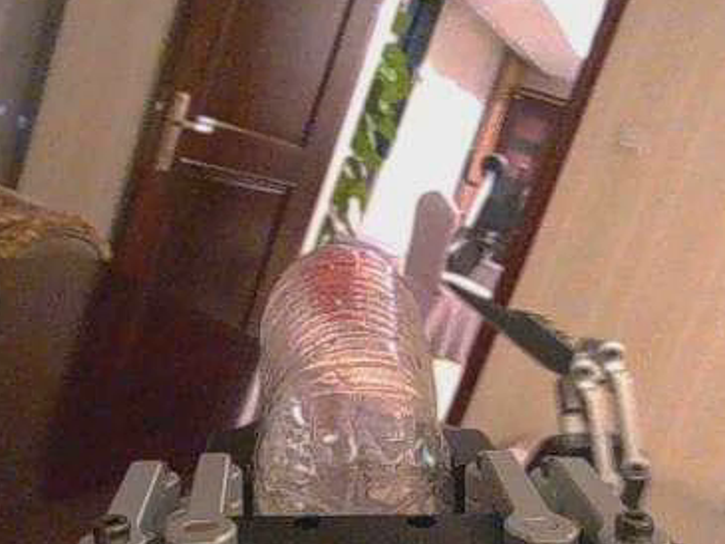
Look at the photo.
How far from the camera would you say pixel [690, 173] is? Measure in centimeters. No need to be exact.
243 centimeters
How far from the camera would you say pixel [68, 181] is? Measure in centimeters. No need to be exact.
247 centimeters
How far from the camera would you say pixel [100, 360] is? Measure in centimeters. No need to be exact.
67 centimeters
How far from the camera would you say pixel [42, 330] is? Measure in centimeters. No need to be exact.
68 centimeters
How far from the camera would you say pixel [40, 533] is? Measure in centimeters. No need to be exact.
41 centimeters
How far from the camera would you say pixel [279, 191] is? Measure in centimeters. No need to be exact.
278 centimeters
